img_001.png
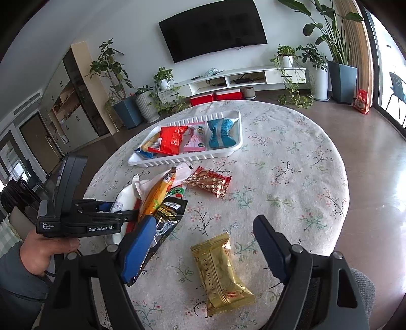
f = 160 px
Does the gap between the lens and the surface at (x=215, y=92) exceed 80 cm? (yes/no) Yes
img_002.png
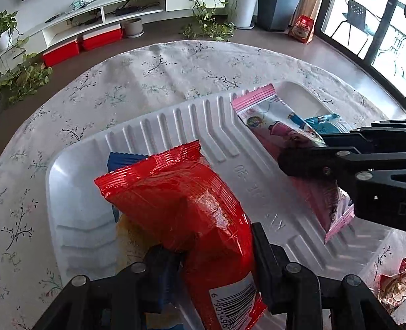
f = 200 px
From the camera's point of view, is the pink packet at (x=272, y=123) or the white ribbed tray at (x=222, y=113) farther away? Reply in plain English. The white ribbed tray is the farther one.
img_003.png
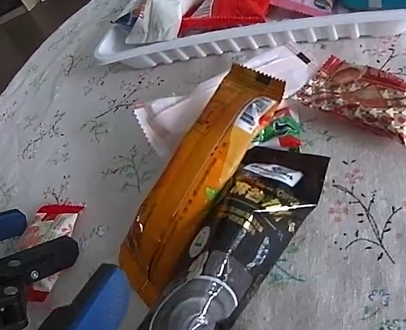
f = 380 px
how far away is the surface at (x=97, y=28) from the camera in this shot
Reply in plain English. That's 43.5 cm.
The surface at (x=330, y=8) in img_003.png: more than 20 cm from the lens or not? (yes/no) Yes
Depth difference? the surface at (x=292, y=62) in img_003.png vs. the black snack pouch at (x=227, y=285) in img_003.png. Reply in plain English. 7.7 cm.
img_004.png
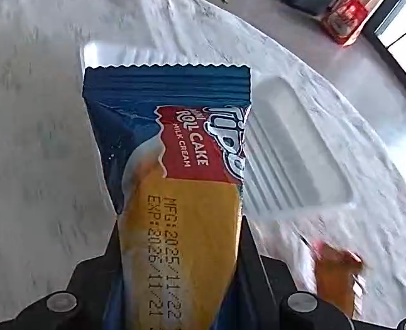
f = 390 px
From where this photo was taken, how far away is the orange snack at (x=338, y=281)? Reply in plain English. Looks like 30.2 cm.
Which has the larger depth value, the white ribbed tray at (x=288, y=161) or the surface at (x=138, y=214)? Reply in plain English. The white ribbed tray at (x=288, y=161) is the farther one.
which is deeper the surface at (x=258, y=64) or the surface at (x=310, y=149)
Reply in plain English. The surface at (x=258, y=64), it's more distant.
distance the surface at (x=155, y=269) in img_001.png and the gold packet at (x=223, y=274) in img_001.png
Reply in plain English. Around 9.7 cm.
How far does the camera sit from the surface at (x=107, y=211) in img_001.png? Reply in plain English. The camera is 23.4 cm from the surface at (x=107, y=211) in img_001.png.
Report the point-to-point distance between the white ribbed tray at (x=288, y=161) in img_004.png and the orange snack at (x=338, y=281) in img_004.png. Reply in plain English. Close to 18.4 cm.
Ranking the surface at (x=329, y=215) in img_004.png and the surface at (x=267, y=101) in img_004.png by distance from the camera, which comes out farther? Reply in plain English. The surface at (x=267, y=101) in img_004.png, it's more distant.
